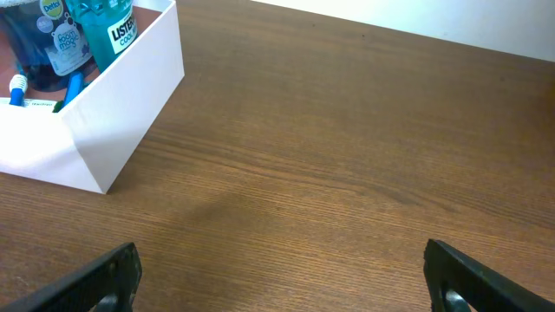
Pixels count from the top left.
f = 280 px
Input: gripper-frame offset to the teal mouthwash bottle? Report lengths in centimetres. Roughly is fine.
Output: left by 14 centimeters / up by 8 centimeters / forward by 19 centimeters
